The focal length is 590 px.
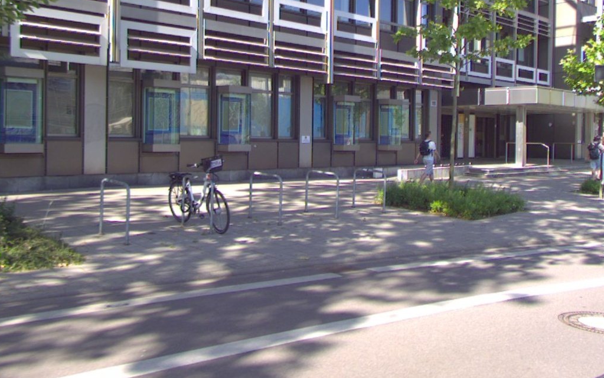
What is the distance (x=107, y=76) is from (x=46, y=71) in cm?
154

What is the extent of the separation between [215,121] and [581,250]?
10.9 metres

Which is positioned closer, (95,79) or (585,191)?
(95,79)

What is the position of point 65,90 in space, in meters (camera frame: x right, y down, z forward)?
(-6.36, -2.54, 15.29)

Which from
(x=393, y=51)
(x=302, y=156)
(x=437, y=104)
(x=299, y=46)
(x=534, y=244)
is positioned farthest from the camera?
(x=437, y=104)

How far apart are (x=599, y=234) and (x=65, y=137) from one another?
464 inches

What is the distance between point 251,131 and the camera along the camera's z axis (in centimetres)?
1839

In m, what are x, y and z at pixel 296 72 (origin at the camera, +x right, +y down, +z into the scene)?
(-0.21, -3.74, 19.41)

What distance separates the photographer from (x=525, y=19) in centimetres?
3258

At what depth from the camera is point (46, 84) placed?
16.4m

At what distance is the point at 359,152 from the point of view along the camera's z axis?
21694 mm

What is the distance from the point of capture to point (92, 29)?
1326cm

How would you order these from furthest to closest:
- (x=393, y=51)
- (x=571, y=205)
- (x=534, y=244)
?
1. (x=393, y=51)
2. (x=571, y=205)
3. (x=534, y=244)

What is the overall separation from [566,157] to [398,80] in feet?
48.0

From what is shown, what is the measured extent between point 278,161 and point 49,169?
7382 mm

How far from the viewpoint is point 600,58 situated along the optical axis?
2030cm

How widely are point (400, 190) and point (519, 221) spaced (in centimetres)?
294

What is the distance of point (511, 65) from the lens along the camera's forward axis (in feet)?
112

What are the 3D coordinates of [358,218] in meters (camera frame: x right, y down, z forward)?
(1.06, 0.53, 11.39)

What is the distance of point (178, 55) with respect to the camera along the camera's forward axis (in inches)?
633

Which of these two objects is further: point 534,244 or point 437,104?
point 437,104

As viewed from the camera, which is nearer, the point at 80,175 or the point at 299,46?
the point at 80,175

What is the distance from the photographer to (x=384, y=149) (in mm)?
22650
